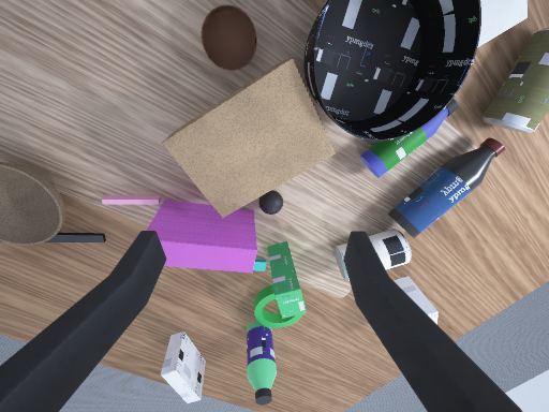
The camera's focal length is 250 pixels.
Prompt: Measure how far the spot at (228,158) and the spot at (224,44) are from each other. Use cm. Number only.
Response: 14.3

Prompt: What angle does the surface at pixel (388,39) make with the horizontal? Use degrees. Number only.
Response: 0

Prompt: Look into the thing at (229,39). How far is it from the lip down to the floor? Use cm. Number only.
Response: 2.0

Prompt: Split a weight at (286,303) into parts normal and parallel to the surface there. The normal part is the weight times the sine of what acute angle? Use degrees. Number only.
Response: 90

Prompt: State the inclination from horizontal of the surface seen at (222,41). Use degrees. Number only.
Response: 0

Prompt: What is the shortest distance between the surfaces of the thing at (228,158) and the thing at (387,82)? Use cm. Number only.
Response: 0.7

